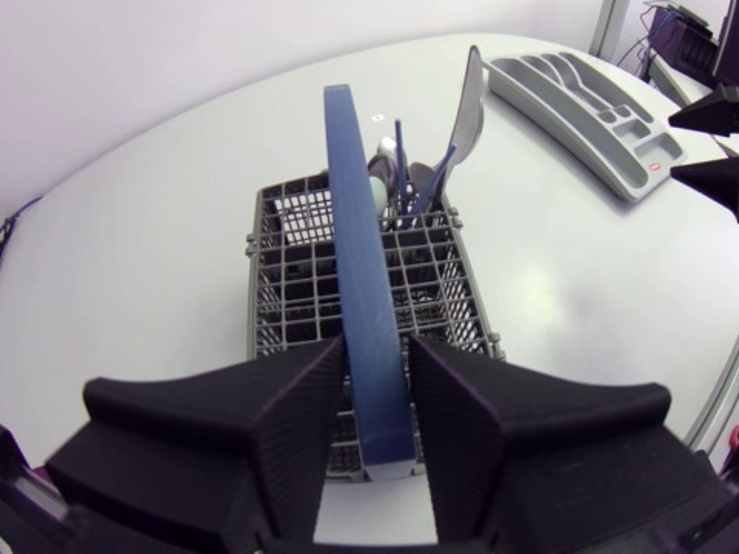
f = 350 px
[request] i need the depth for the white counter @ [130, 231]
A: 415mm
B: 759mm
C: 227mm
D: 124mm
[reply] A
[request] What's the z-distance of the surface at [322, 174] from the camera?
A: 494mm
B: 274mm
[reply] B
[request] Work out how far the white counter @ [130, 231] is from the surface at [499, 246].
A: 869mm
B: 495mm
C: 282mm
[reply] B
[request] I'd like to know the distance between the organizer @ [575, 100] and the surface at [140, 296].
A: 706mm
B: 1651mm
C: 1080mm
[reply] A
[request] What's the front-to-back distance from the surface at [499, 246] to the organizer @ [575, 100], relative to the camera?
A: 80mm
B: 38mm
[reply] A
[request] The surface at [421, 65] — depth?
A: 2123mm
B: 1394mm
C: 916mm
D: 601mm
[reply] D
